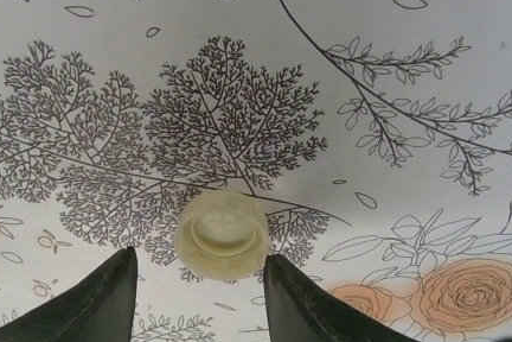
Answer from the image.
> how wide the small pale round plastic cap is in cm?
3.0
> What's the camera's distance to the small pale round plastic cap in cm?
15.4
